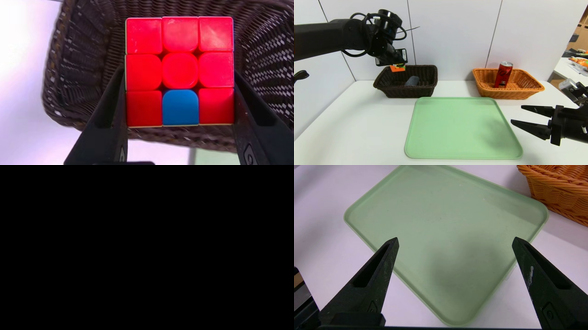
Q1. Is point (37,69) more than 70 cm from where the picture was taken? Return JSON.
A1. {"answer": false}

Q2. Give me the range from the camera to the cube seen at (179,35). Measure in cm. Return JSON.
A2. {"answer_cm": 10}

Q3. Report the point-to-point distance between the cube seen at (179,35) and point (55,118). Measure in cm. Return JSON.
A3. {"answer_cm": 17}

Q4. Which is further off, point (55,118) or point (143,158)? Return JSON.
A4. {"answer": "point (143,158)"}

Q5. 7 cm — is point (211,27) closer than that to the camera? Return JSON.
A5. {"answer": false}

Q6. the camera and point (277,100) less than 10 cm apart? Return JSON.
A6. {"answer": false}

Q7. distance camera point (94,48)
Measure in cm. Return JSON.
A7. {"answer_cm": 30}

